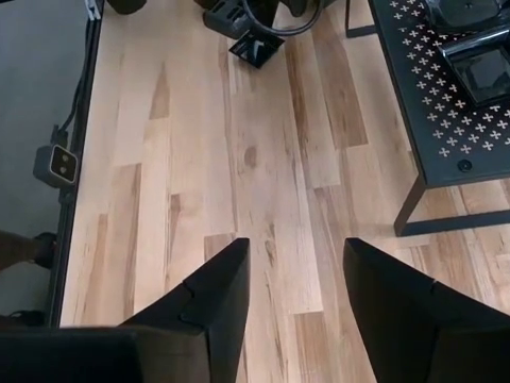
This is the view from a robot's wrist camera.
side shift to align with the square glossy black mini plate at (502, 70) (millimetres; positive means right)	172
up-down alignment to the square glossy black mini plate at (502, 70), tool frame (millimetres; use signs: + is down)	-51
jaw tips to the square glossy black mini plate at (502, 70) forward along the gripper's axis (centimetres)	19
